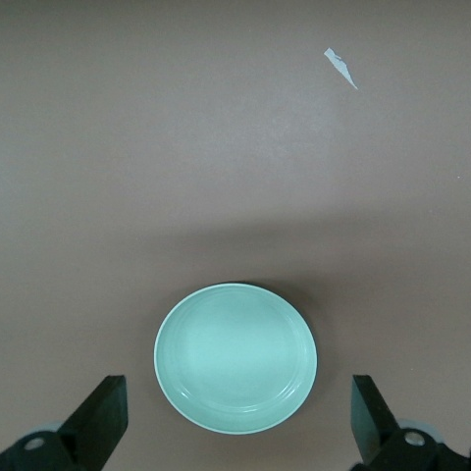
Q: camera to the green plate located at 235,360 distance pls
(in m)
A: It's about 0.477 m away.
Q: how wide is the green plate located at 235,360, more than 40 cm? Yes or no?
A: no
